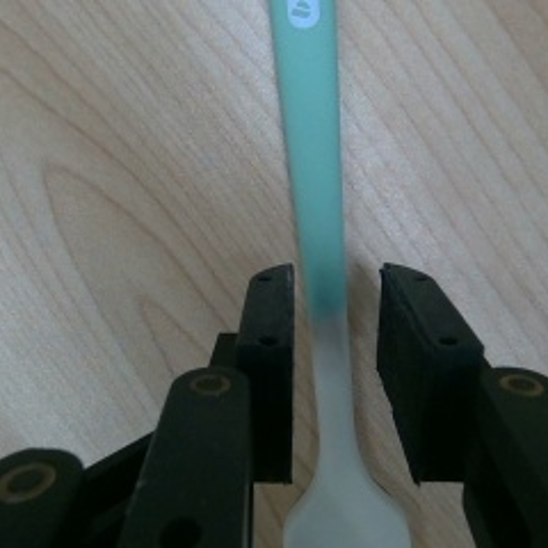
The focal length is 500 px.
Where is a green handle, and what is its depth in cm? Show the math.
Pixel: (316, 204)
Edge pixels: (288, 160), (338, 157)
Apparent span = √((338 − 288)² + (160 − 157)²) = 50 px
Actual span ≈ 1.2 cm
Distance from the camera = focal length × actual span / apparent span = 500 × 1.2 / 50 = 12.0 cm
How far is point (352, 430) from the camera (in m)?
0.126
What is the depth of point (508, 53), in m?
0.119
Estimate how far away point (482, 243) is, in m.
0.123
